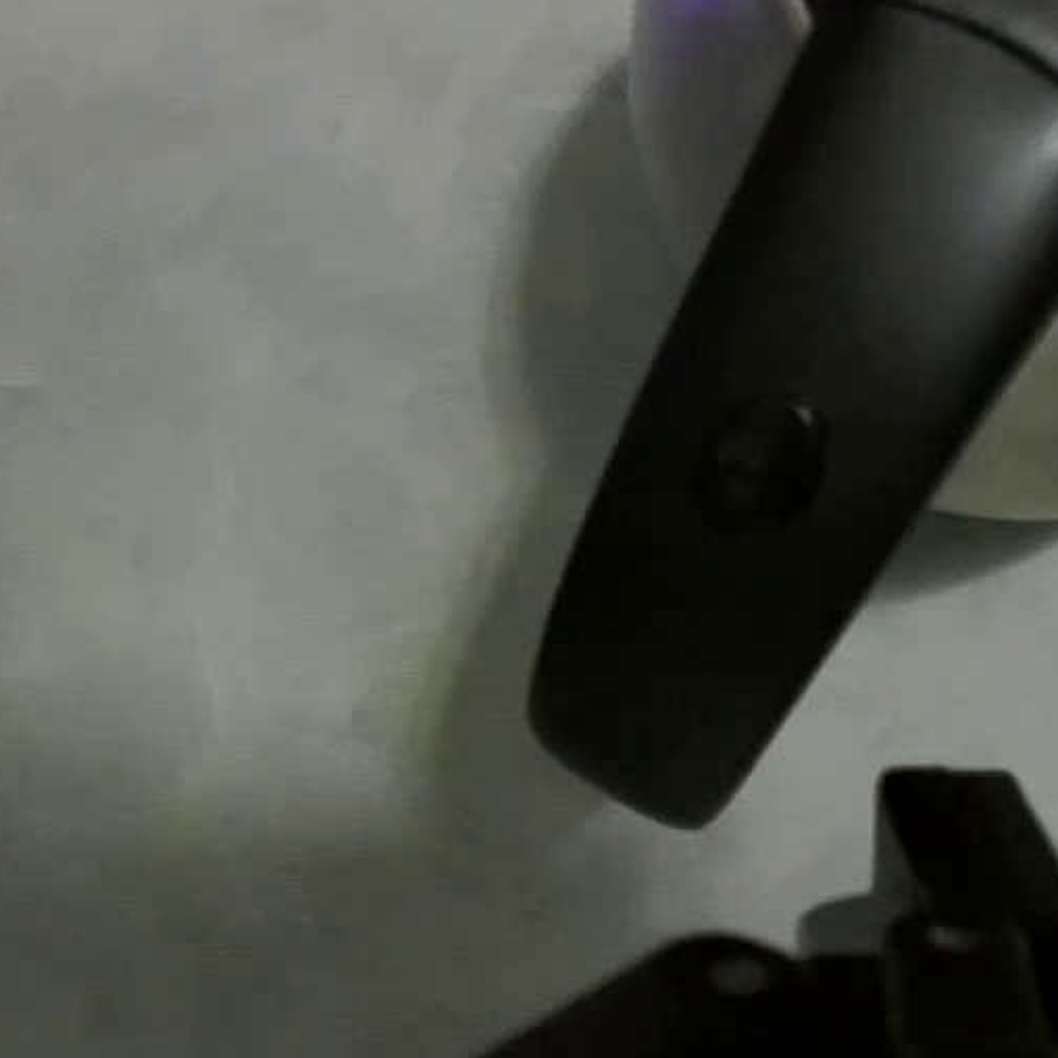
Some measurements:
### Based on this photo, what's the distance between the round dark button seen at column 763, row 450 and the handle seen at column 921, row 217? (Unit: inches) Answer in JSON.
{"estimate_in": 1.2}

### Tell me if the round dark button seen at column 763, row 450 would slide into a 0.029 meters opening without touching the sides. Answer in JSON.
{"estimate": true}

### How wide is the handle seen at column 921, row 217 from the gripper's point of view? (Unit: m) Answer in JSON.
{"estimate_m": 0.037}

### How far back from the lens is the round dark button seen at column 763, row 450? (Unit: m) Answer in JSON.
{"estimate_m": 0.180}

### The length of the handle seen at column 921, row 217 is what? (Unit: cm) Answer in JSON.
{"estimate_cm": 11.1}

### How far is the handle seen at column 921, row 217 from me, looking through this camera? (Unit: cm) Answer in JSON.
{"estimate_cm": 17.3}

